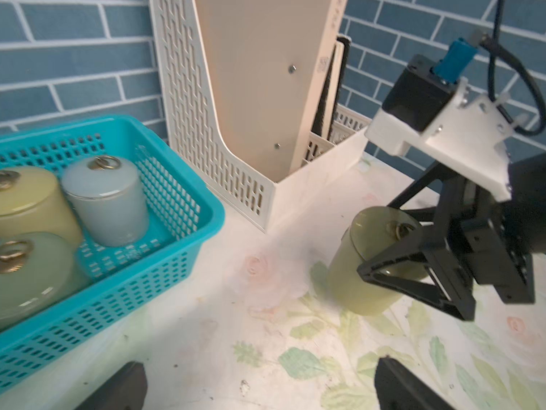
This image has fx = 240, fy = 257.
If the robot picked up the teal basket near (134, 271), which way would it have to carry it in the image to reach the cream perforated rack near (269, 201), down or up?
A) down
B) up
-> B
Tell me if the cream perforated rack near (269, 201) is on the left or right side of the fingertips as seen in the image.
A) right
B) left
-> A
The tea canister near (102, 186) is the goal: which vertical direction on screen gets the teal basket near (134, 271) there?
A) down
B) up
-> B
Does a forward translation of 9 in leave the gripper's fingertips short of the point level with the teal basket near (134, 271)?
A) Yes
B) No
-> B
